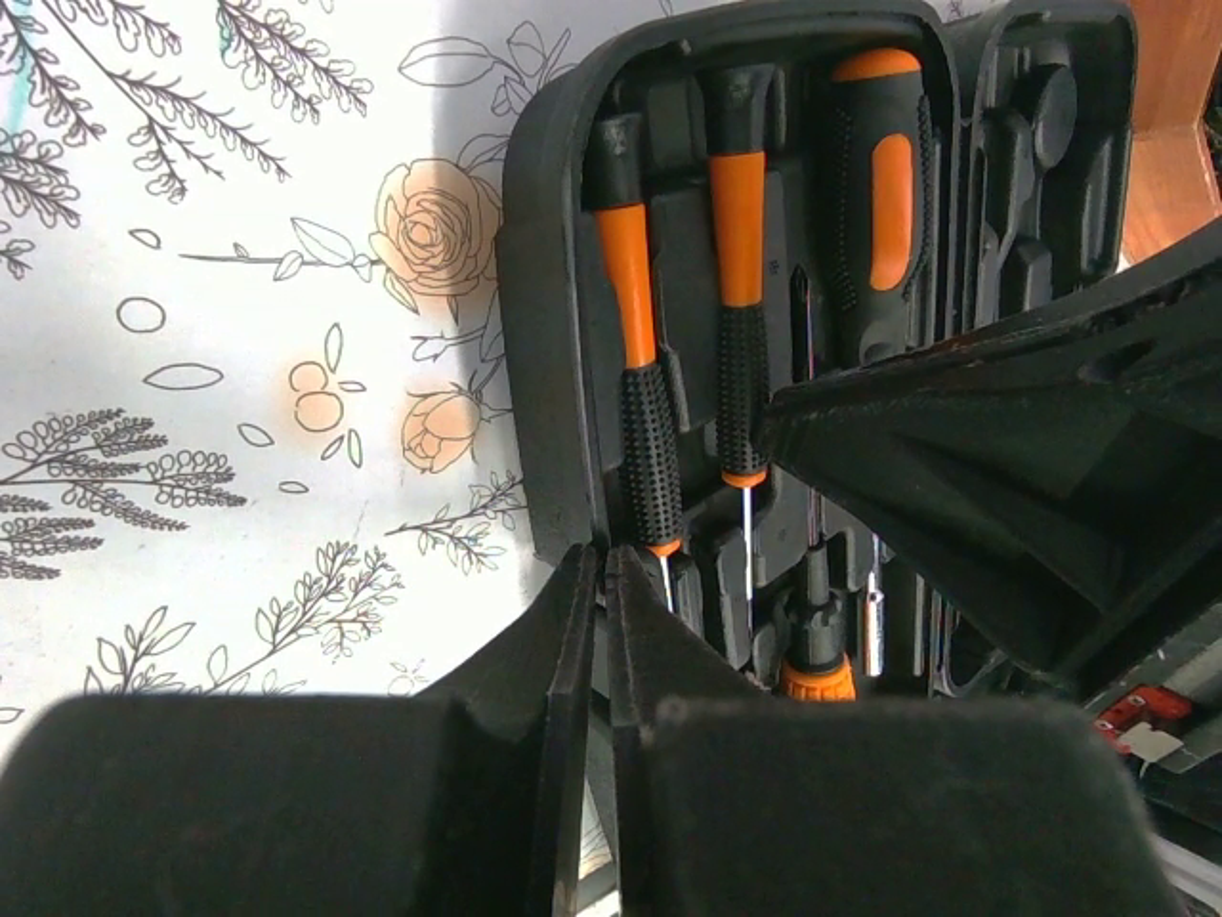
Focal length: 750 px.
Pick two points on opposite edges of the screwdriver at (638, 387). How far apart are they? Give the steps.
Real size ≈ 9.1 cm
Edges: (608, 119), (657, 556)
Size in pixels = sqrt((657 - 608)^2 + (556 - 119)^2) = 440 px
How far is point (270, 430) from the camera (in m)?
0.132
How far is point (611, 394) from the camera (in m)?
0.152
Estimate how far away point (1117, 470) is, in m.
0.121
